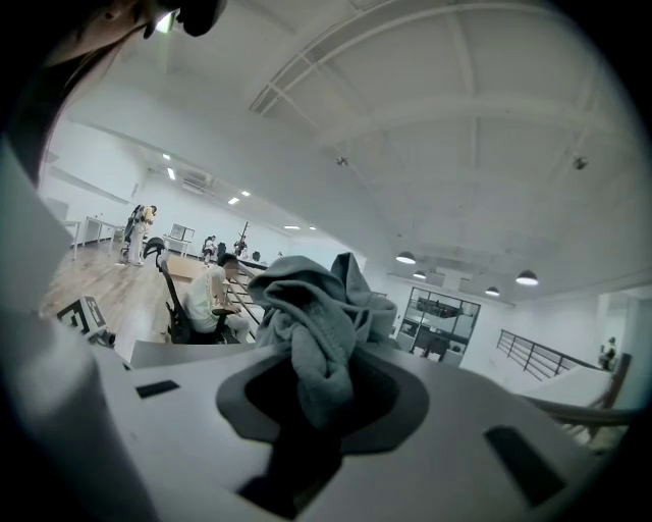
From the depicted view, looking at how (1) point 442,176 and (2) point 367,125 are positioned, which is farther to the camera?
(1) point 442,176

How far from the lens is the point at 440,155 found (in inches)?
77.68

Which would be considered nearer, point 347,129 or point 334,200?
point 347,129

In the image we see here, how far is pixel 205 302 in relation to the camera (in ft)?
3.569

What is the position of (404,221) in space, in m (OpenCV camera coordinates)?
(2.153, -1.192, 3.963)

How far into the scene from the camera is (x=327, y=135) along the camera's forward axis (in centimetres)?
225.6

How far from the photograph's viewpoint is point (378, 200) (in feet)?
11.848

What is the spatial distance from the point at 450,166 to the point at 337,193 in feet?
7.666

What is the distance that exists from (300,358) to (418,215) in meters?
4.385

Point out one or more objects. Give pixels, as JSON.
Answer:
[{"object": "bunched grey garment", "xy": [316, 305]}]

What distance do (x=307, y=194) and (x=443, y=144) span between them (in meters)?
2.627

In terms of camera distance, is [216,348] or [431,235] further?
[431,235]

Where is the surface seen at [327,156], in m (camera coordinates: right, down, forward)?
(-0.006, -2.201, 2.769)

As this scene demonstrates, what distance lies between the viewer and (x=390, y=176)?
2.834 m

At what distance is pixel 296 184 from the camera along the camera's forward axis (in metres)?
2.731

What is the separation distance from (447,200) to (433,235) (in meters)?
1.389

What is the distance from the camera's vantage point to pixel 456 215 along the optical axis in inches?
116.83

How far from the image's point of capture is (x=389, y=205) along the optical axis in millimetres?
3620
